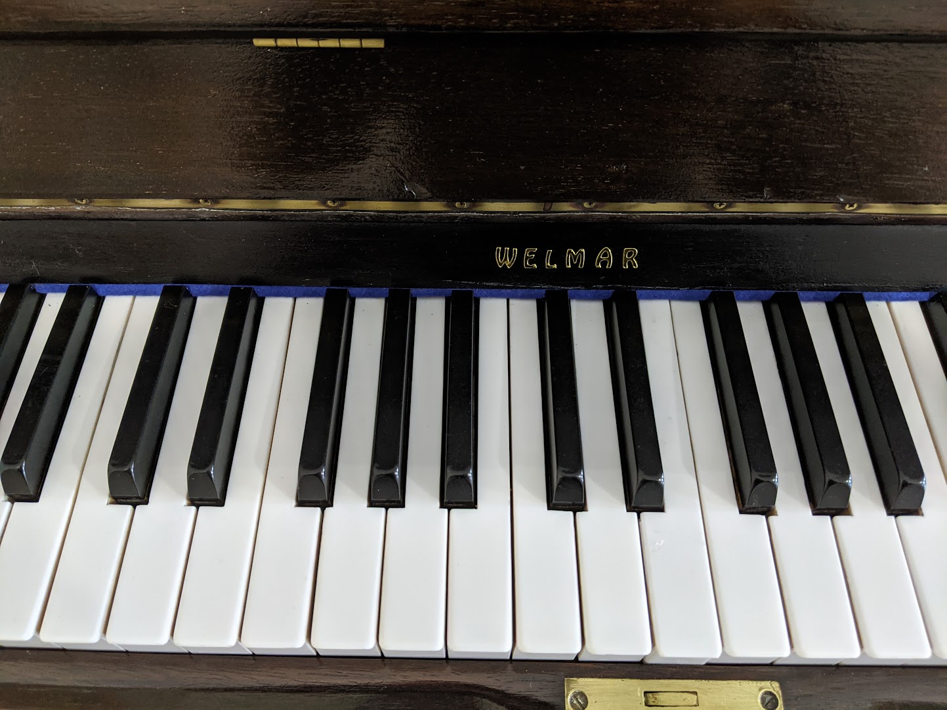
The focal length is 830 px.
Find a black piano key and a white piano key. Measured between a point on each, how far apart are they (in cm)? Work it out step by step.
Black piano key: pixel (809, 405), depth ≈ 35.2 cm
White piano key: pixel (722, 514), depth ≈ 34.0 cm
Offset in the image plane ≈ 5.9 cm
Depth offset = 35.2 - 34.0 = 1.2 cm
Total distance = √(offset in the image plane² + depth offset²) = √(5.9² + 1.2²) = 6.0 cm
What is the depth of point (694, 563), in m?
0.330
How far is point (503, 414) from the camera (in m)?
0.361
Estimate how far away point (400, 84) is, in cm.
33.6
